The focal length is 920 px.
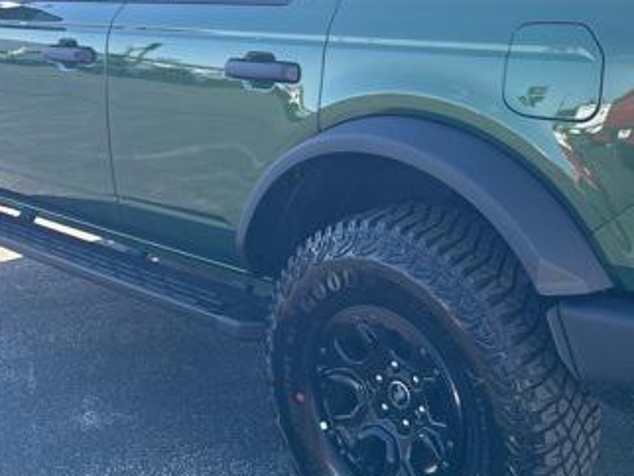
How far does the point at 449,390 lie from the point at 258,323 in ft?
2.61

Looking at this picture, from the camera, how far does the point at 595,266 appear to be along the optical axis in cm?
201

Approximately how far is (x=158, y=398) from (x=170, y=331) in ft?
2.14

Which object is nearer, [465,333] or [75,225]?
[465,333]

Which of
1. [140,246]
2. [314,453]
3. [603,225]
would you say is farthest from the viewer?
[140,246]

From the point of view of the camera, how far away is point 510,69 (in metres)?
2.02

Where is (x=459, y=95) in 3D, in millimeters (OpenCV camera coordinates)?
(335, -335, 2124)

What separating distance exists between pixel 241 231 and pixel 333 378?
0.55 meters

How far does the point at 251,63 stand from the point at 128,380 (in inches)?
60.8

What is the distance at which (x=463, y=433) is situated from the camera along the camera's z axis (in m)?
2.27

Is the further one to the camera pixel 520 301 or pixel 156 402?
pixel 156 402

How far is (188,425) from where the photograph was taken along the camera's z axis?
3300 millimetres

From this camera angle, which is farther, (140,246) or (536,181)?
(140,246)

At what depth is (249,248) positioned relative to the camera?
2.87 metres

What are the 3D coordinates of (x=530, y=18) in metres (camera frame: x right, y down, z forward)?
(0.48, -0.49, 1.99)

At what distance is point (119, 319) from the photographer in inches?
169

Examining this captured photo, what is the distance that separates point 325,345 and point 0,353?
1933 mm

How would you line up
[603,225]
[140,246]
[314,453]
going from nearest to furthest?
[603,225]
[314,453]
[140,246]

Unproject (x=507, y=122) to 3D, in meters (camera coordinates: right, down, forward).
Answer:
(0.43, -0.26, 2.05)

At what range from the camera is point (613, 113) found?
6.11ft

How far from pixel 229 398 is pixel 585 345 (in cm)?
176

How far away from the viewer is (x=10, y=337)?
163 inches

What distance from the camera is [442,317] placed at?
2178 mm
